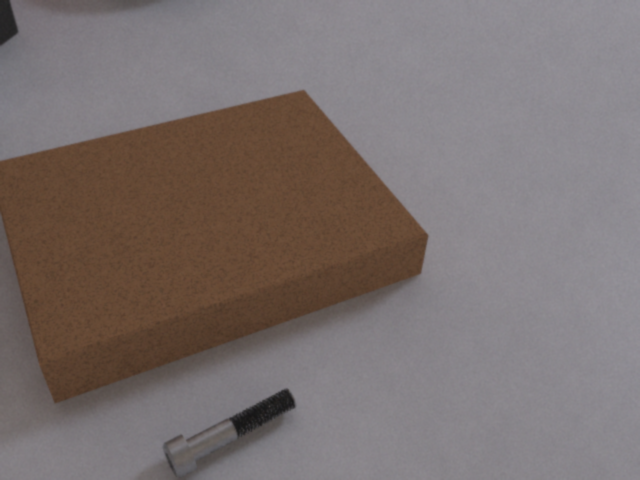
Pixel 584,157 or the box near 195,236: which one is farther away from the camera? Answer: pixel 584,157
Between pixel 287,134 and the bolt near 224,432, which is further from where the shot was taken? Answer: pixel 287,134
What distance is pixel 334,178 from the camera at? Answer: 30.8 cm
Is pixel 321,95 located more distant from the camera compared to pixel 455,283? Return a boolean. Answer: true
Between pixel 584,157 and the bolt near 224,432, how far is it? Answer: 24.0 cm
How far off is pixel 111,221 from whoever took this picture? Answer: 28.4 cm
